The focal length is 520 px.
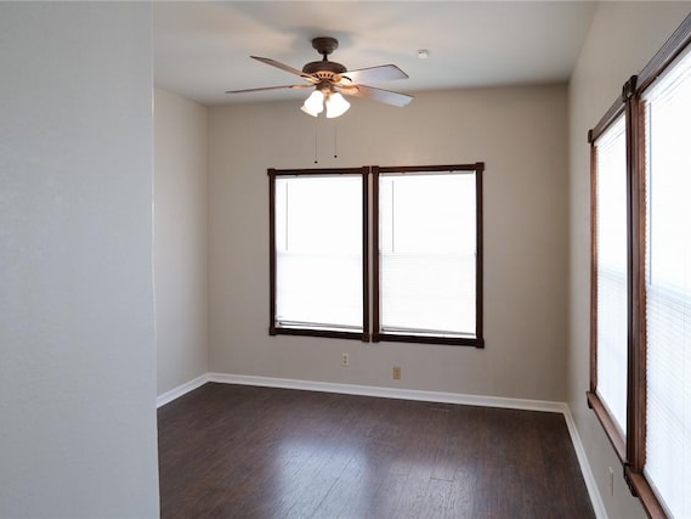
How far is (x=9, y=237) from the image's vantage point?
32.4 inches

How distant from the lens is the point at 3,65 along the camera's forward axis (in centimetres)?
81

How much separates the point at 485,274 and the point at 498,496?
2.03 m

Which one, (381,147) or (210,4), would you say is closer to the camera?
(210,4)

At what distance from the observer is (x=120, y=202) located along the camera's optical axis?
1.08 meters

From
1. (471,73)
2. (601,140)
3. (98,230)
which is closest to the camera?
(98,230)

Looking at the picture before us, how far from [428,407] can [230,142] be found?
3.18 metres

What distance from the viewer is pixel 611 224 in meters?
2.56

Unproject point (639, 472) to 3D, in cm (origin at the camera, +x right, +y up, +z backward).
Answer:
(109, -79, -189)

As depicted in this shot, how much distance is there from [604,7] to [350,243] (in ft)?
9.34

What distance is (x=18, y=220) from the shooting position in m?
0.84

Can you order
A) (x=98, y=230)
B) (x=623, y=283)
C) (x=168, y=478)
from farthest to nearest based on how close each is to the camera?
(x=168, y=478)
(x=623, y=283)
(x=98, y=230)

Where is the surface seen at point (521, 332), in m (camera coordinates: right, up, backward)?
(1.54, -0.63, -4.46)

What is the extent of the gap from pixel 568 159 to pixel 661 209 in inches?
106

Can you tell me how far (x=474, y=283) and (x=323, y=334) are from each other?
1509 millimetres

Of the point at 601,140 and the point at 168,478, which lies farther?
the point at 168,478

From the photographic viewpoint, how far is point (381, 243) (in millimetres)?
4804

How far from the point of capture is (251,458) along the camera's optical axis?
3.49m

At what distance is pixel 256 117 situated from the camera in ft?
16.8

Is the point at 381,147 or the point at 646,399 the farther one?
the point at 381,147

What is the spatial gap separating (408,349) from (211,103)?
3.06m

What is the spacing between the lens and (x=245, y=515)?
2.77 meters

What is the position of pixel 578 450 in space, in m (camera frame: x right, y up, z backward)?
(1.57, -1.28, -3.43)
